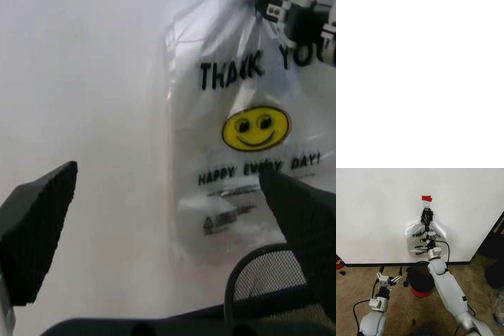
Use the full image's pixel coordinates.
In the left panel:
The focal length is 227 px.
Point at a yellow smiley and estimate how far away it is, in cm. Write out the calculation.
Position in the image: (256, 129)
Endpoints: (223, 128), (289, 128)
Apparent span = 289 - 223 = 66 px
Actual span ~ 11.6 cm
Depth = focal length * actual span / apparent span = 227 * 11.6 / 66 = 39.9 cm
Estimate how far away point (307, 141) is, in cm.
39.3
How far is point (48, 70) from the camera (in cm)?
34.8
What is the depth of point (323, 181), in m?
0.410
